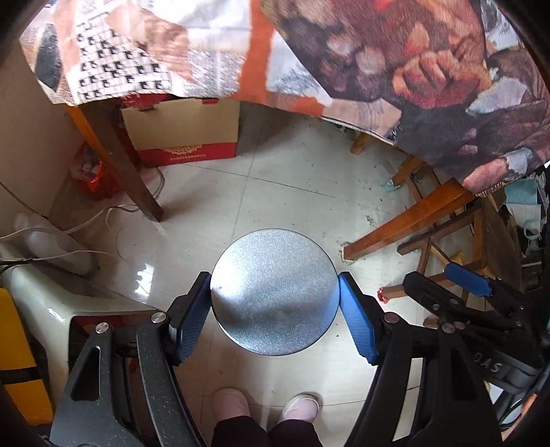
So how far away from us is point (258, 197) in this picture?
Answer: About 0.735 m from the camera.
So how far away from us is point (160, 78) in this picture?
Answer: About 0.149 m from the camera.
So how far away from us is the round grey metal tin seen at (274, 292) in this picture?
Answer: About 0.102 m from the camera.
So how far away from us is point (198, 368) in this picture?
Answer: About 0.486 m from the camera.
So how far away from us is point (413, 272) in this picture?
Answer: About 0.123 m from the camera.
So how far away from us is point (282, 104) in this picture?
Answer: About 0.176 m from the camera.
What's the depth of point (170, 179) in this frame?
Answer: 0.697 m.
